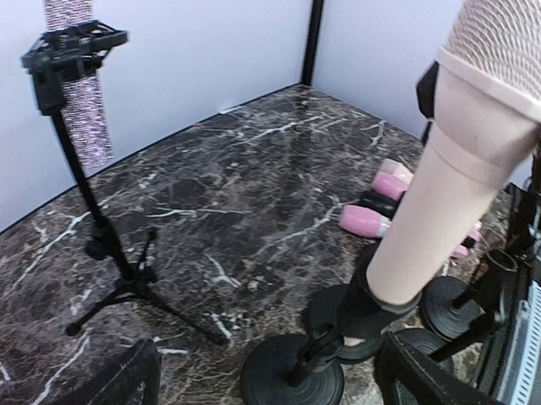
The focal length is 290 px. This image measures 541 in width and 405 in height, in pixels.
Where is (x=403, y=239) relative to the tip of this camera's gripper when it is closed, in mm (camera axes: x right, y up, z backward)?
(66, 37, -38)

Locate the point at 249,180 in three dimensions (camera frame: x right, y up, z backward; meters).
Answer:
(-0.025, 0.043, -0.521)

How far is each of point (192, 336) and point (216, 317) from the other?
0.039m

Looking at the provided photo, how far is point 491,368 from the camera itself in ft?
0.913

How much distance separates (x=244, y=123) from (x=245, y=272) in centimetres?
39.2

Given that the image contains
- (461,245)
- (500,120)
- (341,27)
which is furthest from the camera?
(341,27)

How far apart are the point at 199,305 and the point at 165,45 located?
19.01 inches

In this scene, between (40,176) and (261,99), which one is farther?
(261,99)

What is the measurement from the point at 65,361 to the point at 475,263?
645 mm

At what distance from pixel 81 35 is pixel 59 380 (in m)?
0.371

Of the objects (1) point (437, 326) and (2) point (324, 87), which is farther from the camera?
(2) point (324, 87)

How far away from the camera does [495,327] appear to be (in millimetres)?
177

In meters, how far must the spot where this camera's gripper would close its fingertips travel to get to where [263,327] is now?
0.260

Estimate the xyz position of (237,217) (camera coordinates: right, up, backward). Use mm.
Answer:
(-42, -21, -457)

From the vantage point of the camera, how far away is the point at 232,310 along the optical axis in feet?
1.137

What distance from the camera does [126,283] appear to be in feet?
0.944

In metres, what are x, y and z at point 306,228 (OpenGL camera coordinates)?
(0.067, -0.038, -0.451)

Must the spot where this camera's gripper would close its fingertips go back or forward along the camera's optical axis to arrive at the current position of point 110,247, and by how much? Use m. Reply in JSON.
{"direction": "forward", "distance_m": 0.149}

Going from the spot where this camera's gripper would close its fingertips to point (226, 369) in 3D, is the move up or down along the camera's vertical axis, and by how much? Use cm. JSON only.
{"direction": "down", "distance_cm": 13.4}

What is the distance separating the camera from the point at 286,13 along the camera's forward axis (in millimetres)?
686

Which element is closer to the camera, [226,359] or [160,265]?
[226,359]

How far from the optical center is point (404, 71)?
692mm

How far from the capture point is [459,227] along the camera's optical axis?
4.10 inches

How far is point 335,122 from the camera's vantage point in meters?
0.699

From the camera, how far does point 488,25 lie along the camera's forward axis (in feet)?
0.173

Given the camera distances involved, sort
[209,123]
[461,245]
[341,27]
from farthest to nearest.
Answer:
[341,27] → [209,123] → [461,245]

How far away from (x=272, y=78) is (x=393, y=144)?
0.398m
